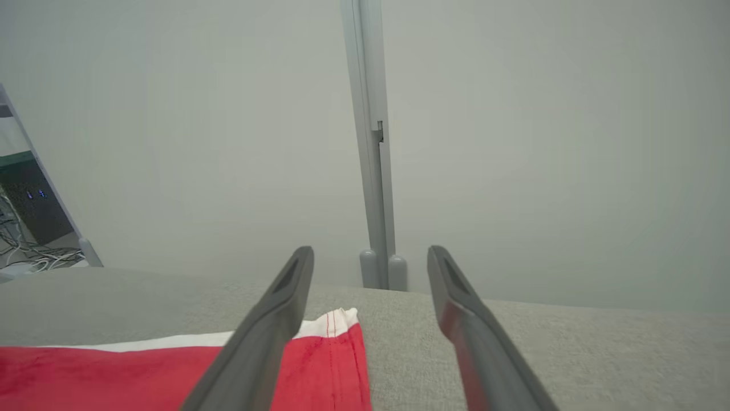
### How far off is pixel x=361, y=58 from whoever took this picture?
45.5 cm

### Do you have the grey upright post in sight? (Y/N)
Y

